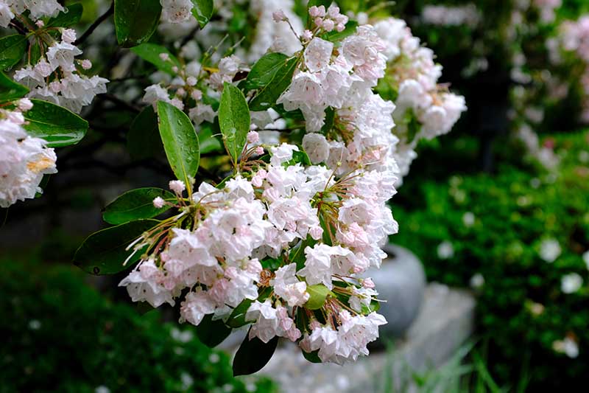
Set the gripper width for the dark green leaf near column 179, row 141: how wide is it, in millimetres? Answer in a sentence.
I'd say 25 mm.
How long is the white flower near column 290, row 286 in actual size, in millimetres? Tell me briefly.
Roughly 29 mm at its longest.
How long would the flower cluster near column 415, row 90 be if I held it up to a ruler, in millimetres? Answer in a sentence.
I'd say 142 mm.
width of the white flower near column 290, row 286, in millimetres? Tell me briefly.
Roughly 20 mm.
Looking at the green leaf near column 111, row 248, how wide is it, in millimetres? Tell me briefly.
Around 30 mm, I'd say.
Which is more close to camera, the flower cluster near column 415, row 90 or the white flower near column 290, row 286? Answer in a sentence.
The white flower is closest.
